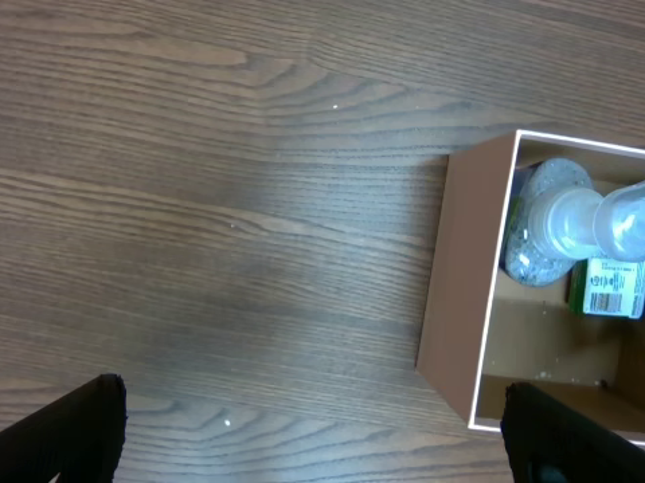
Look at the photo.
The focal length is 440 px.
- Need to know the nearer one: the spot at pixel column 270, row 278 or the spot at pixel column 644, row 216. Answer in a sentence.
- In this photo, of the spot at pixel column 270, row 278 and the spot at pixel column 644, row 216, the one closer to the camera is the spot at pixel column 644, row 216.
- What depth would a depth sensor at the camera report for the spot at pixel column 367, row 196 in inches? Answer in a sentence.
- In camera coordinates, the spot at pixel column 367, row 196 has a depth of 14.0 inches.
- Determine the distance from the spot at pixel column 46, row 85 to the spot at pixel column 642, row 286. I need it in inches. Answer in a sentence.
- The segment joining the spot at pixel column 46, row 85 and the spot at pixel column 642, row 286 has a length of 19.4 inches.
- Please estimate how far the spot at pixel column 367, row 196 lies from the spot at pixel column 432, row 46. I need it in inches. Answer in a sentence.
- The distance separating the spot at pixel column 367, row 196 and the spot at pixel column 432, row 46 is roughly 5.2 inches.
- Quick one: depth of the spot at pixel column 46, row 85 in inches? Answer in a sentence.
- In this image, the depth of the spot at pixel column 46, row 85 is roughly 12.7 inches.
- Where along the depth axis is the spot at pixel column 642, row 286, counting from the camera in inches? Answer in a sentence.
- Relative to the camera, the spot at pixel column 642, row 286 sits at a depth of 13.9 inches.
